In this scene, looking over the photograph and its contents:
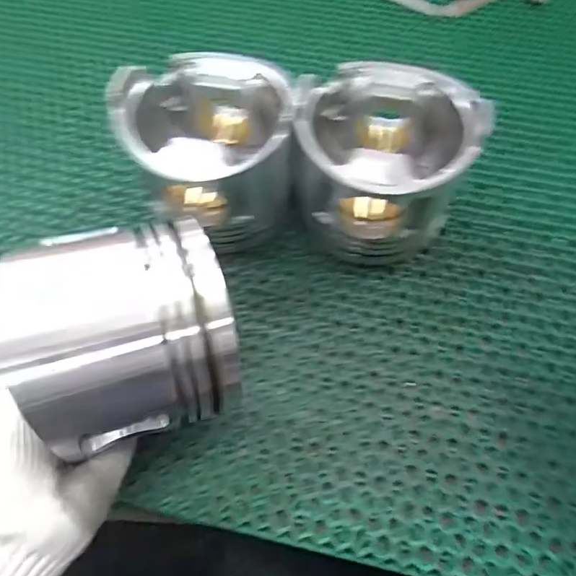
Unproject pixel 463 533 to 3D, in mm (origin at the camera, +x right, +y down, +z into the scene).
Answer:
(100, 141, 254)

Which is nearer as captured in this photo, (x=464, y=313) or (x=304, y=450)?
(x=304, y=450)

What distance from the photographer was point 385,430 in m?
0.281

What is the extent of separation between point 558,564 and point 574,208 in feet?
0.851

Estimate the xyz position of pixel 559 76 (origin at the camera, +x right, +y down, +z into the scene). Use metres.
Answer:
(0.260, -0.202, 0.425)

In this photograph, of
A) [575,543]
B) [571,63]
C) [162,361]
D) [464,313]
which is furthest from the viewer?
[571,63]

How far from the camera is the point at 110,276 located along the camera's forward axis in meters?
0.201

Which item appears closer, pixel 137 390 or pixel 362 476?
pixel 137 390

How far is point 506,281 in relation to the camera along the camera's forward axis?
0.324 meters

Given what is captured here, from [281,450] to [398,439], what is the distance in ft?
0.243

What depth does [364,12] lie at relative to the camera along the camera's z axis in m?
0.467

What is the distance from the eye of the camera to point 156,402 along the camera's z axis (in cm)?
22.0

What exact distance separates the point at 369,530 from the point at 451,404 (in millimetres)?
93

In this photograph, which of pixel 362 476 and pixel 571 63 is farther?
pixel 571 63

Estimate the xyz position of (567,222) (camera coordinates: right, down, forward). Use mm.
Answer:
(221, -51, 350)

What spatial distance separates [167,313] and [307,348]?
0.128 metres

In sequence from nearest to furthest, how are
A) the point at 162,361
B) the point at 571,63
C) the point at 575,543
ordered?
the point at 162,361, the point at 575,543, the point at 571,63

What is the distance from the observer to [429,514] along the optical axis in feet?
0.850

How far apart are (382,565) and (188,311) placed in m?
0.181

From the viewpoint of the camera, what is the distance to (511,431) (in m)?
0.278

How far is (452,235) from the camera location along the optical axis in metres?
0.342

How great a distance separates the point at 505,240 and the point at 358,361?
0.506 feet

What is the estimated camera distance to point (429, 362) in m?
0.301
